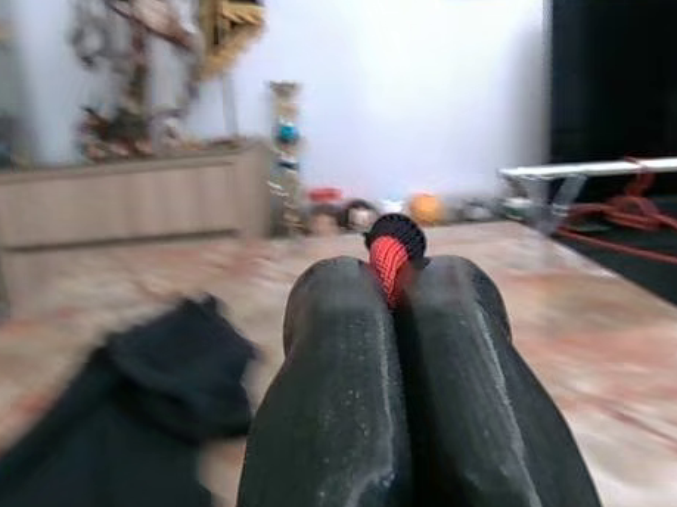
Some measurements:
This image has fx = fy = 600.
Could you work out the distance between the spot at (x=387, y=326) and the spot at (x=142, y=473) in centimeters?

The distance is about 37.0 centimeters.

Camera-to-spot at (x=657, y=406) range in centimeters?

Somewhere near 44.5 centimeters.

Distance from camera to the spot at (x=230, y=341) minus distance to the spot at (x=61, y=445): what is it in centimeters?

The spot at (x=230, y=341) is 10.1 centimeters farther back.

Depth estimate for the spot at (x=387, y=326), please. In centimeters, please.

7.6 centimeters, roughly.

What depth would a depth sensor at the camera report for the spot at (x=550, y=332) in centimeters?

It's 59.5 centimeters away.

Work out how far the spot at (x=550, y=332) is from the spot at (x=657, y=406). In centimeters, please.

Close to 15.7 centimeters.

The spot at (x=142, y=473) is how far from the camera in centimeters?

Estimated at 39.3 centimeters.

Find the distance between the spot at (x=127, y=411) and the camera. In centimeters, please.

Roughly 44.3 centimeters from the viewpoint.

